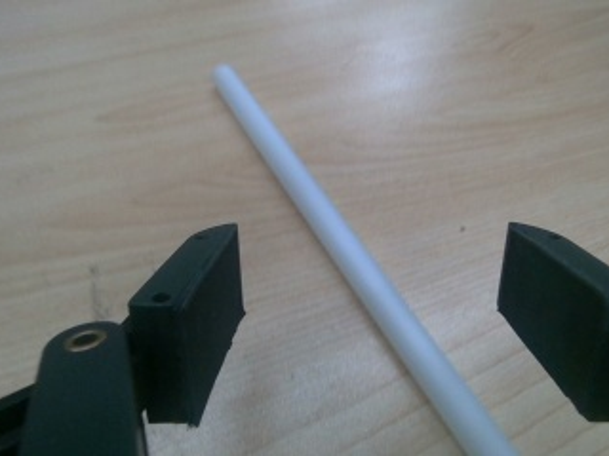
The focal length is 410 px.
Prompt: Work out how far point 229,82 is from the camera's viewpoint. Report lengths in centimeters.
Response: 19.9 cm.

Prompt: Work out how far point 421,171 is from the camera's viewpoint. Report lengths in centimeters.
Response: 18.0 cm.

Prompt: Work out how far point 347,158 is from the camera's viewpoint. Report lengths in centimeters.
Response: 18.4 cm.

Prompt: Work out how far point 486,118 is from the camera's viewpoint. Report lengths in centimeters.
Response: 19.9 cm.

